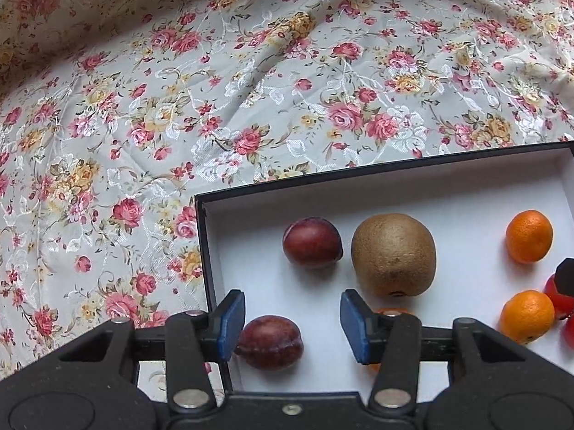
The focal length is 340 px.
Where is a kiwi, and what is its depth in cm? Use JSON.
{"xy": [393, 249], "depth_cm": 19.1}
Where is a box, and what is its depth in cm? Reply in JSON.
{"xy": [467, 197], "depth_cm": 24.6}
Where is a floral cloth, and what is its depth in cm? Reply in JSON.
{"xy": [113, 71], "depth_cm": 28.3}
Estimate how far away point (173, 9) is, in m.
0.298
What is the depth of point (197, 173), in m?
0.251
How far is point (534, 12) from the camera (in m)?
0.328
